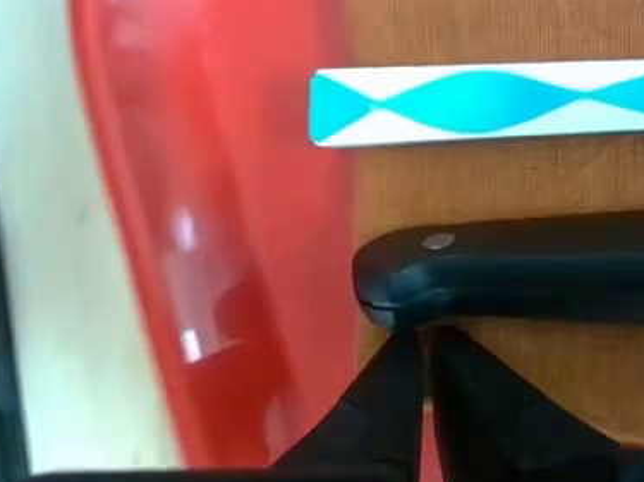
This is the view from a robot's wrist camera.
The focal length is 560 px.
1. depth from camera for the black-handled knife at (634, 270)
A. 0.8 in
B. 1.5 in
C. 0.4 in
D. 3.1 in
D. 3.1 in
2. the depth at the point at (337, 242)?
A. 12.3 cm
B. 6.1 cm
A. 12.3 cm
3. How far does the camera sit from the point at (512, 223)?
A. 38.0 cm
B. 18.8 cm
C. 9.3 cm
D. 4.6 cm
C. 9.3 cm
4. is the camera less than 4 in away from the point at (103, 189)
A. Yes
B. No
B. No
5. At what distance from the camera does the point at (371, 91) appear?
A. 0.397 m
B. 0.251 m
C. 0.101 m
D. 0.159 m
C. 0.101 m
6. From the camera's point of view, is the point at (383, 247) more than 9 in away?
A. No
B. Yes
A. No
